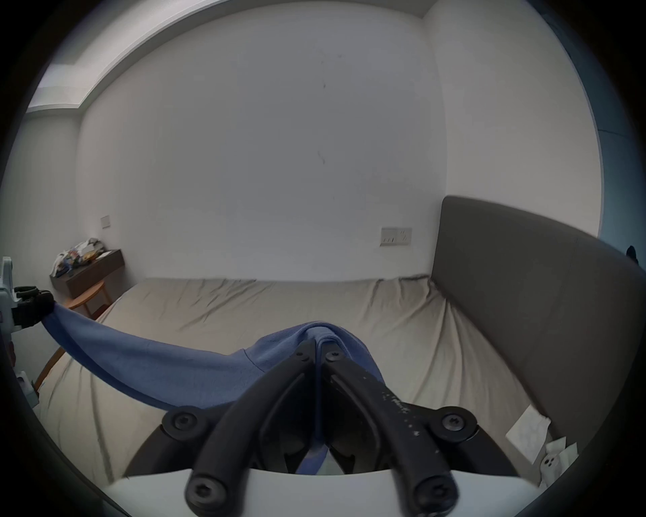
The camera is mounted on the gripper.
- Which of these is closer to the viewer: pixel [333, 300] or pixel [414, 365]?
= pixel [414, 365]
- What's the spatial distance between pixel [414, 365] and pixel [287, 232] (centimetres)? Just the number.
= 81.3
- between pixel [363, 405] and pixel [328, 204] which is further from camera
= pixel [328, 204]
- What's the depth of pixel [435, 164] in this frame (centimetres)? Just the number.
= 83.4
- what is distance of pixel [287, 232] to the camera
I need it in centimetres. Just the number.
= 96.1
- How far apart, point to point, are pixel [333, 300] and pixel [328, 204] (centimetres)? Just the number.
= 46.3
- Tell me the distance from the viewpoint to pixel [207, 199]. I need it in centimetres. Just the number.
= 87.8
